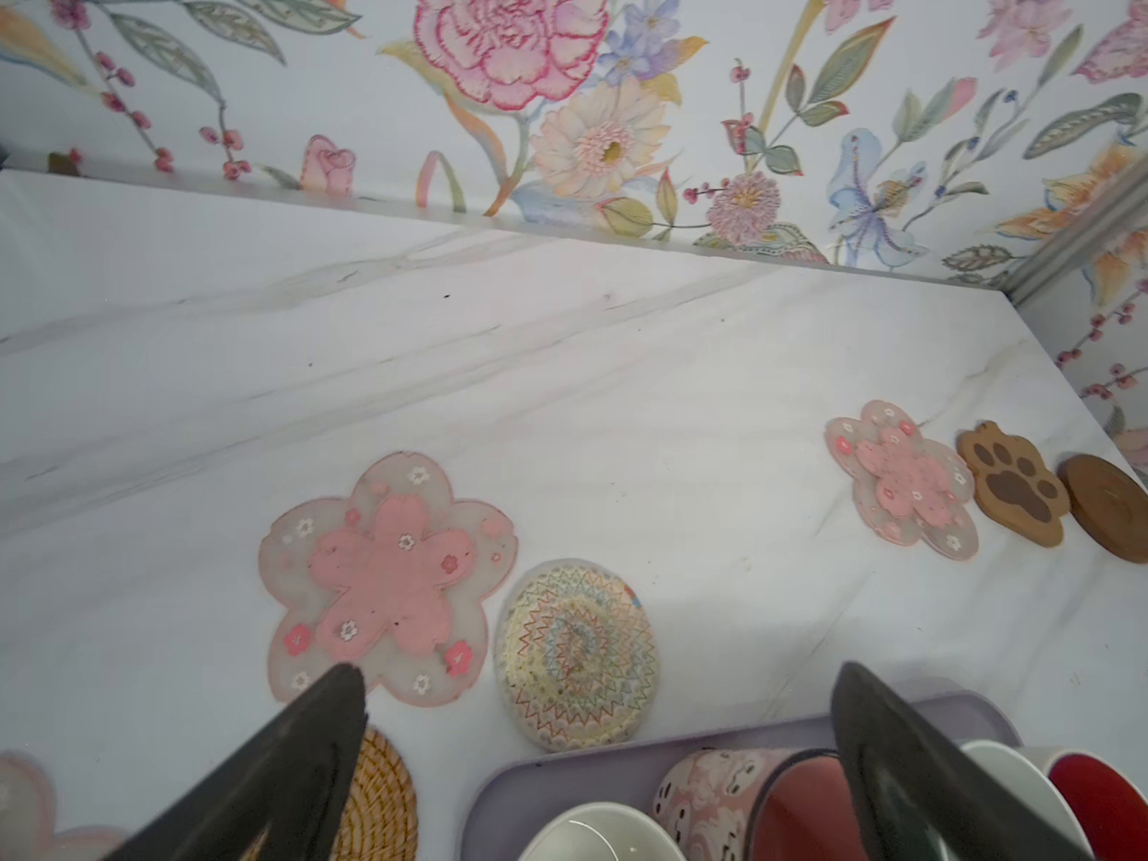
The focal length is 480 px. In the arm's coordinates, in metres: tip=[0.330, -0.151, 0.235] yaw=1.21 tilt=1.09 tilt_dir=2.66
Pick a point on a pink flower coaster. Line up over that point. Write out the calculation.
Pink flower coaster: at (382, 566)
Where the gripper would land: (503, 752)
Gap right in the picture: about -0.086 m
Gap up in the picture: about 0.094 m
Picture right, in the arm's axes = (cos(yaw), sin(yaw)) = (cos(1.21), sin(1.21)) = (0.353, 0.936)
Picture up, in the arm's axes = (-sin(yaw), cos(yaw)) = (-0.936, 0.353)
Move = gap right * picture right + gap up * picture up = -0.086 * (0.353, 0.936) + 0.094 * (-0.936, 0.353) = (-0.118, -0.047) m
New position = tip + move = (0.330, -0.151) + (-0.118, -0.047) = (0.212, -0.198) m
Length of the move = sqrt((-0.118)^2 + (-0.047)^2) = 0.127 m
Already lined up (within 0.02 m)? 0.127 >= 0.02, so no
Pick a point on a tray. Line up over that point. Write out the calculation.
Tray: at (530, 791)
Where the gripper would land: (503, 752)
Gap right in the picture: about 0.016 m
Gap up in the picture: about -0.016 m
Picture right, in the arm's axes = (cos(yaw), sin(yaw)) = (cos(1.21), sin(1.21)) = (0.353, 0.936)
Picture up, in the arm's axes = (-sin(yaw), cos(yaw)) = (-0.936, 0.353)
Move = gap right * picture right + gap up * picture up = 0.016 * (0.353, 0.936) + (-0.016) * (-0.936, 0.353) = (0.021, 0.009) m
New position = tip + move = (0.330, -0.151) + (0.021, 0.009) = (0.351, -0.142) m
Length of the move = sqrt(0.021^2 + 0.009^2) = 0.023 m
Already lined up (within 0.02 m)? 0.023 >= 0.02, so no
